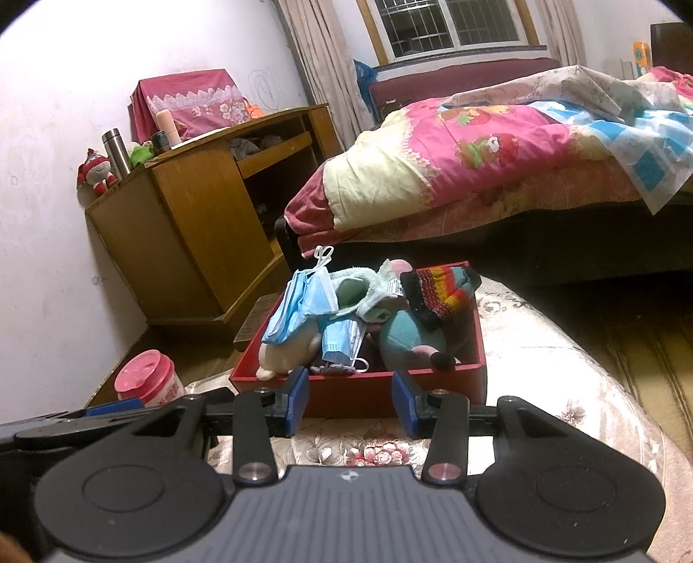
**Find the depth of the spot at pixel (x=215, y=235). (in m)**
0.897 m

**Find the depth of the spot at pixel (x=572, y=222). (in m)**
0.462 m

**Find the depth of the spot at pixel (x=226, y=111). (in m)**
1.360 m

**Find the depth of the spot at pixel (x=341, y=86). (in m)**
2.312 m

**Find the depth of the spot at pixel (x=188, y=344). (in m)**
1.078 m

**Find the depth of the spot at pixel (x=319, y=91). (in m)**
2.360 m

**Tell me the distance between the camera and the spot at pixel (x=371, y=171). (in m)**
0.526 m

